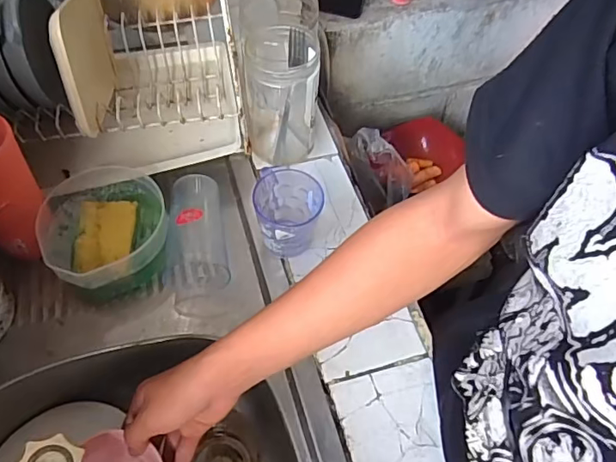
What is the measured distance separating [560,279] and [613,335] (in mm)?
45

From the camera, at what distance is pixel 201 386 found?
0.428 meters

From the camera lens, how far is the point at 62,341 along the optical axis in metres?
0.571

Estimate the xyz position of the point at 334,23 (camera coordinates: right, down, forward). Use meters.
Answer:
(0.046, -0.369, 0.894)

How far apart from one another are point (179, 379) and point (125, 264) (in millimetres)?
178

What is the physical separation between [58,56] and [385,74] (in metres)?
0.662

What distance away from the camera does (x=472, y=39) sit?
1.009 meters

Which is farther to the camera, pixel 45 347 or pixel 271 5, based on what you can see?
pixel 271 5

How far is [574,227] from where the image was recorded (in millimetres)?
263

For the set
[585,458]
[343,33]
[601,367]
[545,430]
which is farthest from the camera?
[343,33]

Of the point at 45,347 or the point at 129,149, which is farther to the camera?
the point at 129,149

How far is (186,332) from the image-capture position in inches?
22.86

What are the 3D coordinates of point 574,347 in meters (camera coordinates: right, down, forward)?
(0.142, 0.062, 0.282)

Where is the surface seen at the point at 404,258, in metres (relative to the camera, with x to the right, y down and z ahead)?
(0.073, 0.021, 0.395)

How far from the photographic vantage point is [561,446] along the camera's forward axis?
1.002ft

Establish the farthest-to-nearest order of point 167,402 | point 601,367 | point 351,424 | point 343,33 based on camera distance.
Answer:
point 343,33, point 351,424, point 167,402, point 601,367

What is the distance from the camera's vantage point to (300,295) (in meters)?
0.425

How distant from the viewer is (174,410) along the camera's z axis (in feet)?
1.405

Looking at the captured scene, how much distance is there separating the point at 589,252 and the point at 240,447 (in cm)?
49.5

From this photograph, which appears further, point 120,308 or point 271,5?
point 271,5

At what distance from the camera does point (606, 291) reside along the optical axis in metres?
0.247

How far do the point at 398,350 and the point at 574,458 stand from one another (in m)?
0.284

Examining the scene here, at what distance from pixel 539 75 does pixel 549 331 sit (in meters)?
0.154
